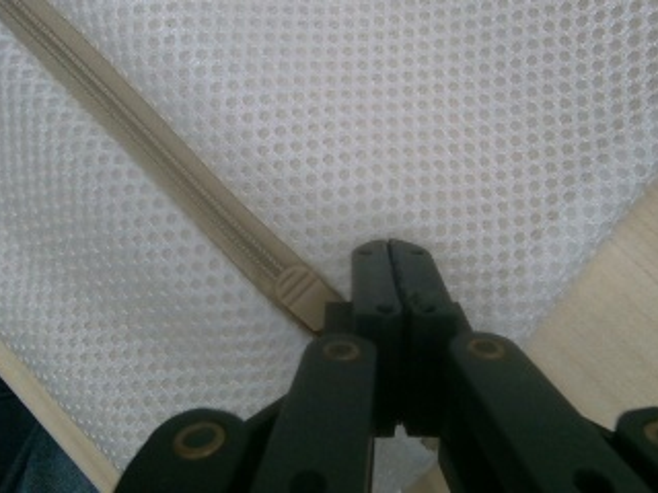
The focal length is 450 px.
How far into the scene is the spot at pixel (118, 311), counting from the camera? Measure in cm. 10.9 cm.
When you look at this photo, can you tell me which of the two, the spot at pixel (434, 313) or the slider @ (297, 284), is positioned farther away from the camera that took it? The slider @ (297, 284).
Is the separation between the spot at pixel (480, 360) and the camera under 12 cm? Yes.
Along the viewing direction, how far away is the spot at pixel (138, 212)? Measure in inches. 4.3 in.
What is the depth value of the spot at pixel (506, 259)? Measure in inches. 3.7 in.
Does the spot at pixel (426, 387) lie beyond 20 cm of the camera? No.
